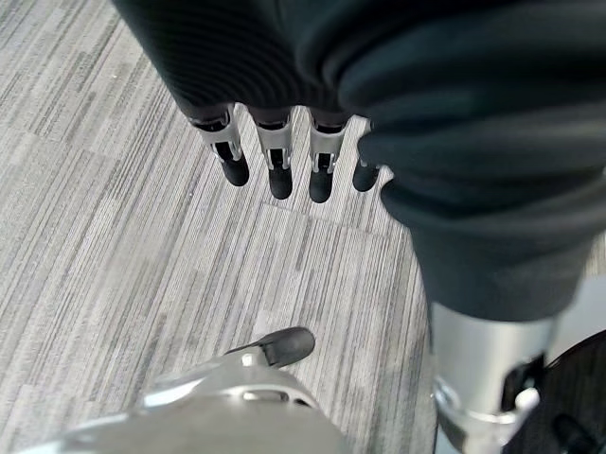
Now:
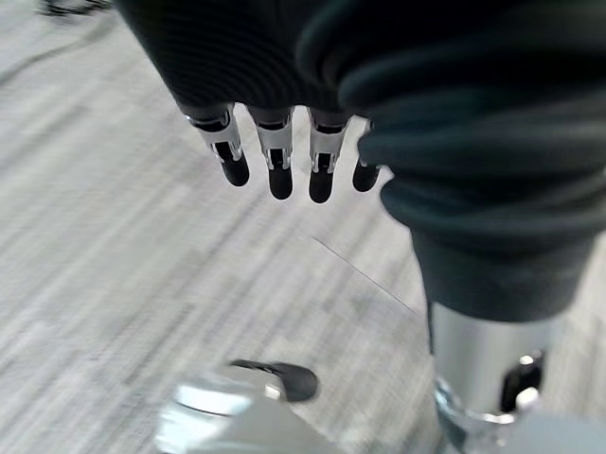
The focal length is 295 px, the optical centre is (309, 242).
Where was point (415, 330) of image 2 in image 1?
[393, 259]
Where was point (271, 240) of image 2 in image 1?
[227, 221]
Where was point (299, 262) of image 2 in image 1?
[261, 233]
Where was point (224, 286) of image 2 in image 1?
[196, 280]
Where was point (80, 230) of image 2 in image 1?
[37, 275]
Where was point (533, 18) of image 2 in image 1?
on the gripper
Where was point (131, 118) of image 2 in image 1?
[42, 148]
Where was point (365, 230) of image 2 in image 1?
hidden
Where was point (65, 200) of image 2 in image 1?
[12, 251]
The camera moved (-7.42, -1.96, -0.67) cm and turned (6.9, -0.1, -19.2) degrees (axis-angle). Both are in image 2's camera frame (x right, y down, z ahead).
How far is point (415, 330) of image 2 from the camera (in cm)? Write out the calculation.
Same point in image 1: (393, 259)
Lens distortion: small
With the camera's turn undone = (393, 259) rotated by (-6.9, 0.1, 19.2) degrees = (379, 322)
Parallax in x = 379 - 415 = -36 px
Pixels from centre = 379 - 309 = 70 px
Depth = (focal length * move right - pixels from centre * move ahead) / parallax = (295 * (-7.42) - 70 * (-0.67)) / (-36) = (-2188.9 - (-46.9)) / (-36) = -2142 / (-36) = 59.5 cm
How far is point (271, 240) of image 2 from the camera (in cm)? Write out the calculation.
Same point in image 1: (227, 221)
Lens distortion: small
With the camera's turn undone = (227, 221) rotated by (-6.9, 0.1, 19.2) degrees = (234, 230)
Parallax in x = 234 - 271 = -37 px
Pixels from centre = 234 - 309 = -75 px
Depth = (focal length * move right - pixels from centre * move ahead) / parallax = (295 * (-7.42) - (-75) * (-0.67)) / (-37) = (-2188.9 - 50.25) / (-37) = -2239.15 / (-37) = 60.5 cm
